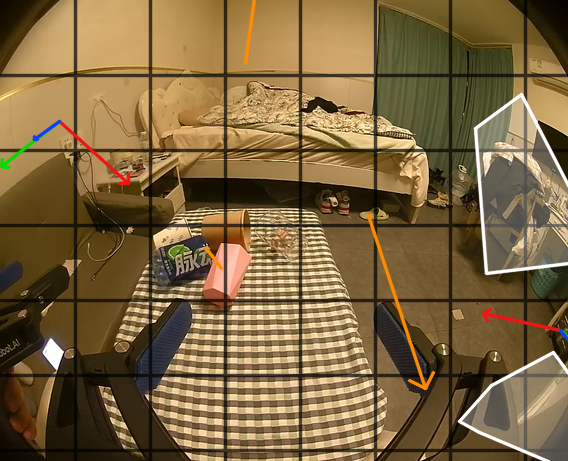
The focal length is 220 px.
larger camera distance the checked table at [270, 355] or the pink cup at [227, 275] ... The pink cup
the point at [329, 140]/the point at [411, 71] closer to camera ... The point at [329, 140]
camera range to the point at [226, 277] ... 33.3 cm
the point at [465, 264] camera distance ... 119.9 cm
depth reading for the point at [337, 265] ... 117.9 cm
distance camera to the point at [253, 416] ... 20.5 cm
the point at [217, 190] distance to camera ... 182.9 cm
